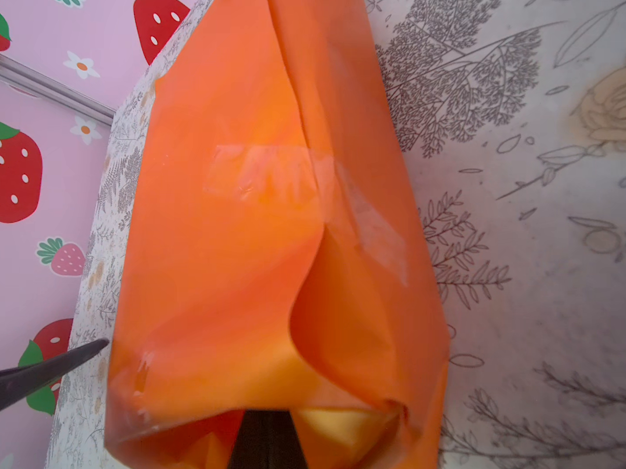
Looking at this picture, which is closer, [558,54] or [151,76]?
[558,54]

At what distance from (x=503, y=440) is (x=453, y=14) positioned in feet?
0.580

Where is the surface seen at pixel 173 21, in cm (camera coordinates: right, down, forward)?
(-23.8, -33.7, 47.2)

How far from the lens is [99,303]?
1.361ft

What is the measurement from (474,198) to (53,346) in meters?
0.715

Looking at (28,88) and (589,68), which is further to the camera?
(28,88)

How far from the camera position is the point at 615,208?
0.112 m

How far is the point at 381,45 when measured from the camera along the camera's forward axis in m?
0.185

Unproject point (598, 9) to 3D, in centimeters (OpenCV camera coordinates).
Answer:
(10.3, -7.7, 12.7)

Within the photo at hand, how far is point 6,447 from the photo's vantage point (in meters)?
0.434

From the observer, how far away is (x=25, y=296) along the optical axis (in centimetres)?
48.4

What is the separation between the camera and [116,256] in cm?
41.1

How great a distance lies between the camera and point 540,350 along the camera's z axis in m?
0.114

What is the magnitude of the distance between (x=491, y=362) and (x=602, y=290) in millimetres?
40

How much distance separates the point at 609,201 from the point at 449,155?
5.4 cm

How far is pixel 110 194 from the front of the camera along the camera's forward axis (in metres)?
0.503

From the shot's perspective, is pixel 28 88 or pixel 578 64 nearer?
pixel 578 64

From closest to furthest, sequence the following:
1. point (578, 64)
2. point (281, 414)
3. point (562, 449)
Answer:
point (281, 414) < point (562, 449) < point (578, 64)

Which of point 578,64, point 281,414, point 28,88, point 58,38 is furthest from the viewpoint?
point 28,88

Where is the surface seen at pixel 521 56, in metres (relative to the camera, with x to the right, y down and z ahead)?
(0.085, -0.069, 0.139)

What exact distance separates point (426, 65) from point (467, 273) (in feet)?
0.334

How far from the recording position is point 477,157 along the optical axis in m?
0.140

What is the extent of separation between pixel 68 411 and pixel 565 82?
0.635 m
